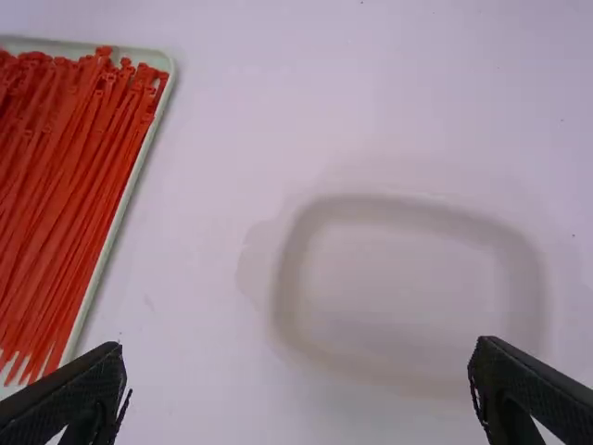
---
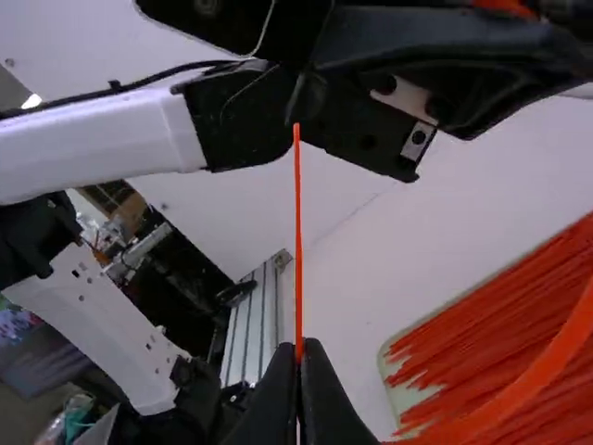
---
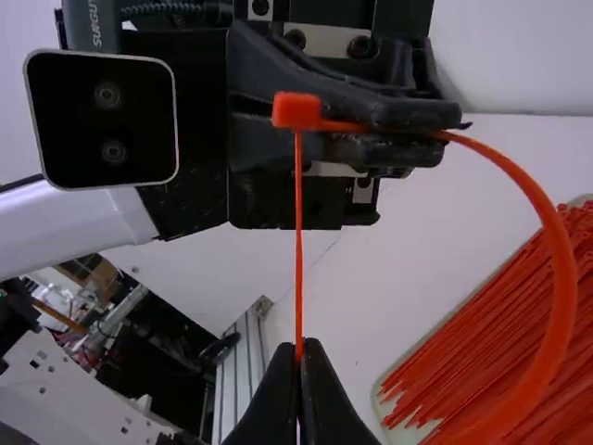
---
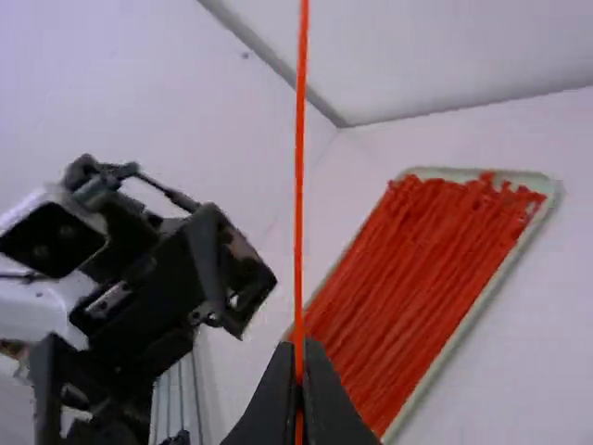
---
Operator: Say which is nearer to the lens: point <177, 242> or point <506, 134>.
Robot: point <177, 242>
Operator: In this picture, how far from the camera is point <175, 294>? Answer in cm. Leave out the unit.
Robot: 23.4
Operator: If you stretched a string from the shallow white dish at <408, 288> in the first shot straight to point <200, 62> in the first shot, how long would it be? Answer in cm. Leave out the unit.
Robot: 30.8
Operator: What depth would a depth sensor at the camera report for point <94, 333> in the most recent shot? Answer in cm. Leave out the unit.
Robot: 23.2
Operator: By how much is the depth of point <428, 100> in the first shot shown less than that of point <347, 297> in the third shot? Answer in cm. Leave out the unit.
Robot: 33.0
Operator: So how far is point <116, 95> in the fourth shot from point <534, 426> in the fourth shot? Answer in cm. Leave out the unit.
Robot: 89.5
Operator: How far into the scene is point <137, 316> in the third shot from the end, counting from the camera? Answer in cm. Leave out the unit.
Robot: 38.3
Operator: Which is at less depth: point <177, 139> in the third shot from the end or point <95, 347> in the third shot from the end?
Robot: point <177, 139> in the third shot from the end
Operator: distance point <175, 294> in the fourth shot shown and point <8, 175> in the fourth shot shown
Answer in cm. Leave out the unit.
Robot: 75.8
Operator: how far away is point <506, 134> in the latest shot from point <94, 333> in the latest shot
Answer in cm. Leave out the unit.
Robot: 49.0
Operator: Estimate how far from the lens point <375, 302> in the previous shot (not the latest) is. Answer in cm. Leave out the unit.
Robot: 60.2
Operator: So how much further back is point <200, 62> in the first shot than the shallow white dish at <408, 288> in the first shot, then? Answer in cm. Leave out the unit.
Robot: 9.9
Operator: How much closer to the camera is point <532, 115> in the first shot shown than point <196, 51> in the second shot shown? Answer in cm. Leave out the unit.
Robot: 37.9
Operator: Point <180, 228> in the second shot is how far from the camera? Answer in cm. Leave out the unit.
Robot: 84.9
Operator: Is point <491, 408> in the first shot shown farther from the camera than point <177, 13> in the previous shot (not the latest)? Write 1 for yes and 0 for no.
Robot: 0
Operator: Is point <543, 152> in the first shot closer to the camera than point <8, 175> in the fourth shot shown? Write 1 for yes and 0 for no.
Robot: 1
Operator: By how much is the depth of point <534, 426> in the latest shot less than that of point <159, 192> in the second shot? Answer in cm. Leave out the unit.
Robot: 55.4
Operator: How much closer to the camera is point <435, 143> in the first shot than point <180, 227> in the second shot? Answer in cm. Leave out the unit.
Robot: 52.5
